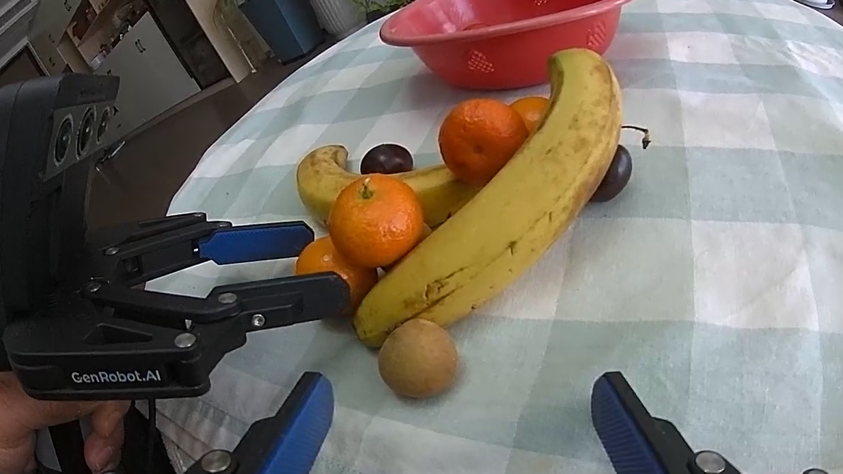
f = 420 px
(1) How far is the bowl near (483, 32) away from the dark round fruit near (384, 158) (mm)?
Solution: I get 89 mm.
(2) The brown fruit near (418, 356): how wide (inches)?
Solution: Something like 1.0 in.
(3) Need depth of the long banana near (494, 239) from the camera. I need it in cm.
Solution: Its depth is about 14.4 cm.
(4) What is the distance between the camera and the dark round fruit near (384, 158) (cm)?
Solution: About 22.5 cm from the camera.
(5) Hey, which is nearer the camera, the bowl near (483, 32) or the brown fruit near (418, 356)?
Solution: Should be the brown fruit.
